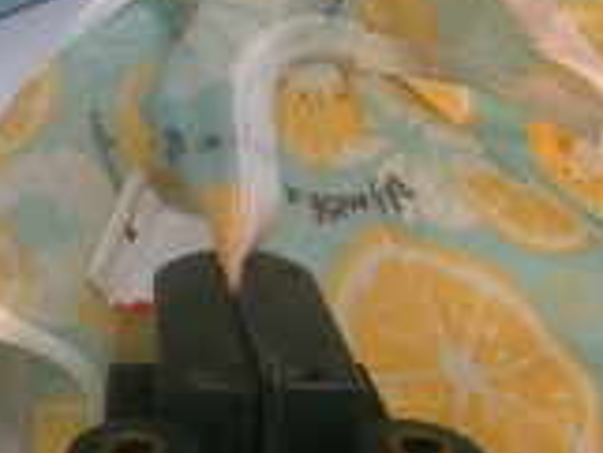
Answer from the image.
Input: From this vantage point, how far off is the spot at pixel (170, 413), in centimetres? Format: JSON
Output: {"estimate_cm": 7.8}
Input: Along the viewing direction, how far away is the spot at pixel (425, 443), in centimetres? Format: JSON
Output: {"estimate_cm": 7.6}
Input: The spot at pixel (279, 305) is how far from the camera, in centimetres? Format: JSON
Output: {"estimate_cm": 9.6}
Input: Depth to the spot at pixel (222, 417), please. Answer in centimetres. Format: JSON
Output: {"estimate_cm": 7.9}
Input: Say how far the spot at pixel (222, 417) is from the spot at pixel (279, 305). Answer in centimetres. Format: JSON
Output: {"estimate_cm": 2.0}
